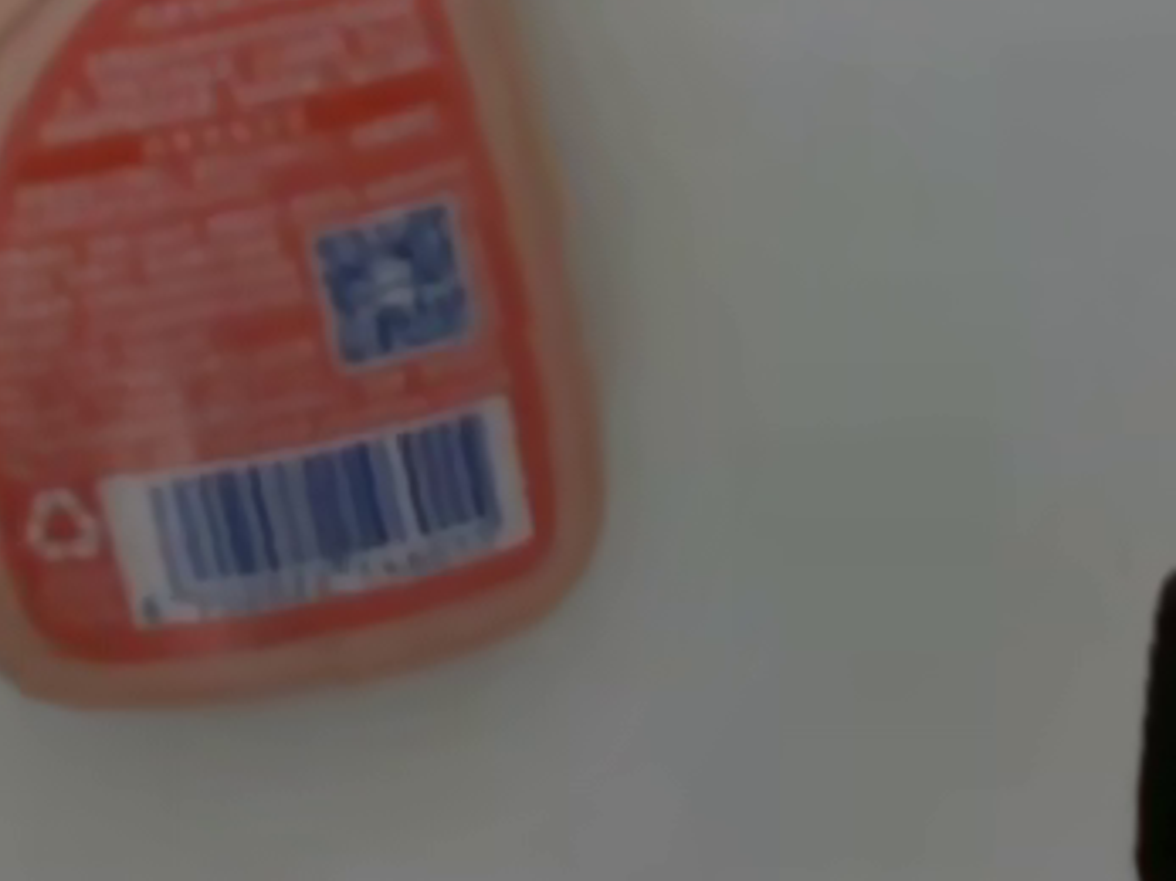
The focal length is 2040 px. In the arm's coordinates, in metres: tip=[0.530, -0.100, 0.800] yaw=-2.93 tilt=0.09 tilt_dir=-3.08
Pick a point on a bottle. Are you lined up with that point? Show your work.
Bottle: pixel (194, 130)
Where the gripper would land: (356, 396)
Offset right in the picture ≈ -0.011 m
Offset up in the picture ≈ 0.021 m
Picture right, in the arm's axes = (cos(yaw), sin(yaw)) = (cos(-2.93), sin(-2.93)) = (-0.978, -0.210)
Picture up, in the arm's axes = (-sin(yaw), cos(yaw)) = (0.210, -0.978)
Move = offset right × picture right + offset up × picture up = -0.011 × (-0.978, -0.210) + 0.021 × (0.210, -0.978) = (0.015, -0.018) m
Target = tip + move = (0.530, -0.100) + (0.015, -0.018) = (0.545, -0.118) m
Distance to move = √(0.015² + (-0.018)²) = 0.023 m
Lined up (within 0.02 m)? 0.023 ≥ 0.02, so no
